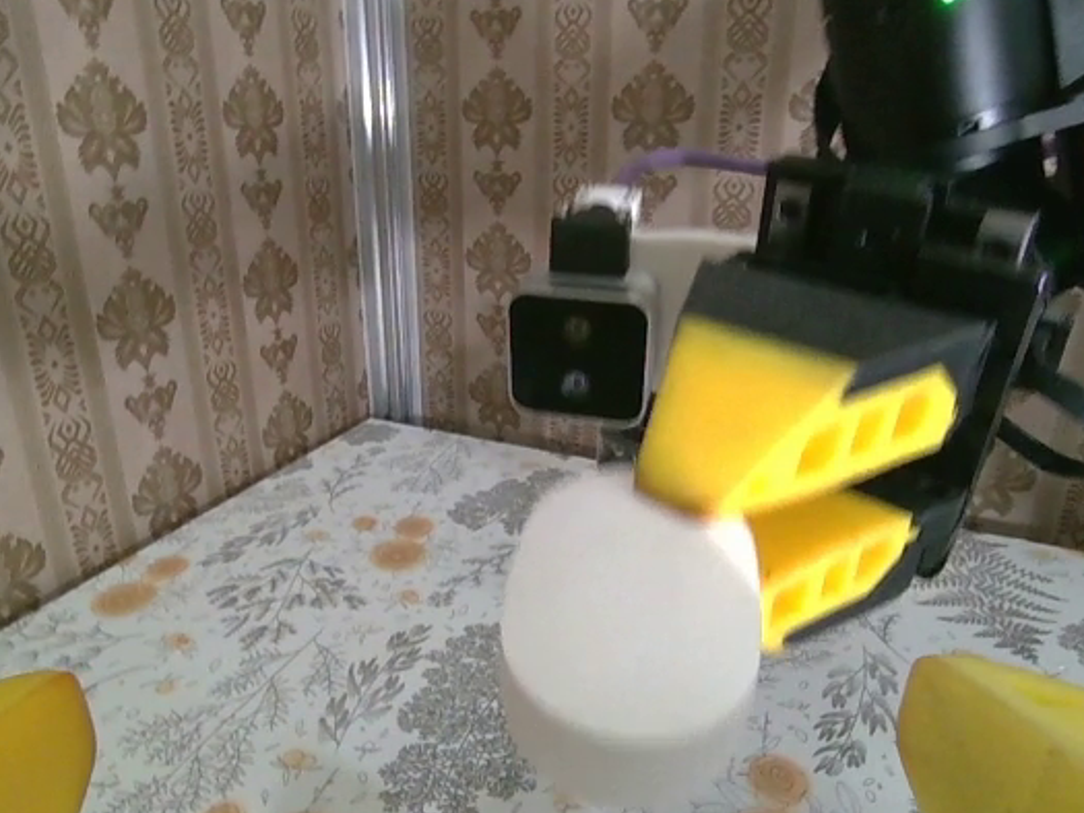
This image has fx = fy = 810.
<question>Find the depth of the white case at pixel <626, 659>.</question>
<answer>117 millimetres</answer>
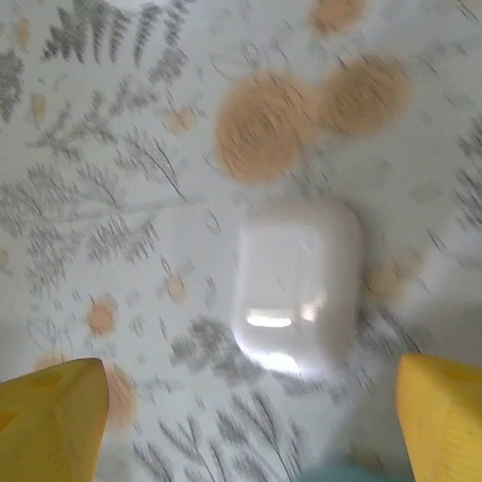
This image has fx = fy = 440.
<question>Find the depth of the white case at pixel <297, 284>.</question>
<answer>143 millimetres</answer>
